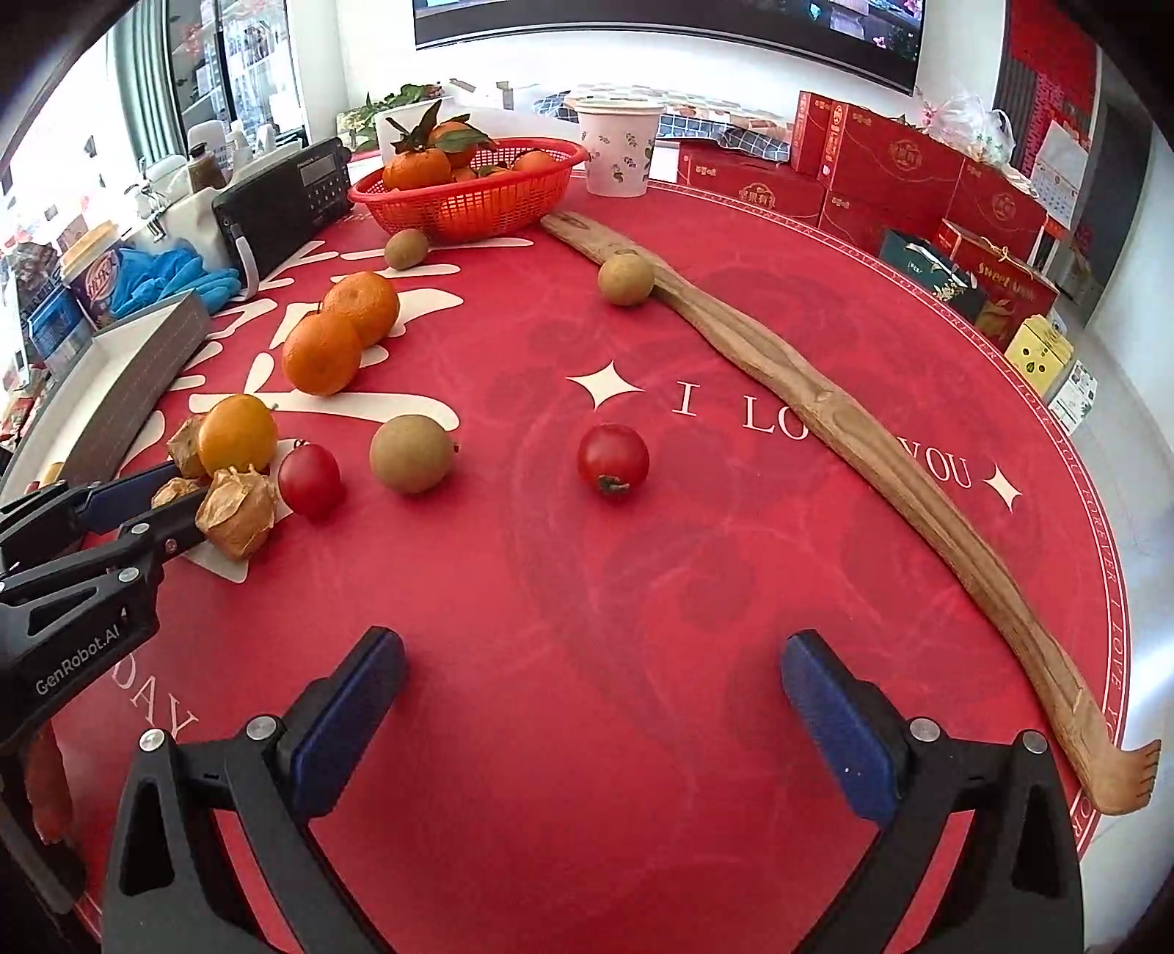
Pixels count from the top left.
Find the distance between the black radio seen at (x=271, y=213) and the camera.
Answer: 9.5 inches.
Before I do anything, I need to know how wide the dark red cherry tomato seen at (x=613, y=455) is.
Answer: 0.8 inches.
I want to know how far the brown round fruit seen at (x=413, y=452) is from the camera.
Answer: 5.1 inches.
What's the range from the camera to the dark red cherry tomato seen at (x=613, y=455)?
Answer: 5.1 inches.
